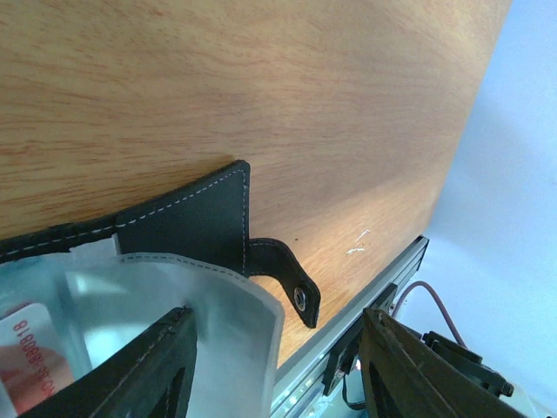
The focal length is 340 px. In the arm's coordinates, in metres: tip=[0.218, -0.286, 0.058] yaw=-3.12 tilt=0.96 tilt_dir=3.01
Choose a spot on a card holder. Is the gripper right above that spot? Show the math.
Card holder: pixel (197, 221)
Spot straight below the gripper: (179, 267)
Error right in the picture ≈ 0.010 m
Error up in the picture ≈ 0.013 m
Picture right, in the arm's axes = (cos(yaw), sin(yaw)) = (cos(-3.12), sin(-3.12)) = (-1.000, -0.022)
Picture up, in the arm's axes = (-sin(yaw), cos(yaw)) = (0.022, -1.000)
Move = error right * picture right + error up * picture up = 0.010 * (-1.000, -0.022) + 0.013 * (0.022, -1.000) = (-0.010, -0.013) m
Goal = tip + move = (0.218, -0.286) + (-0.010, -0.013) = (0.208, -0.299) m
Distance to move = sqrt((-0.010)^2 + (-0.013)^2) = 0.016 m
Lined up (within 0.02 m)? 0.016 < 0.02, so yes
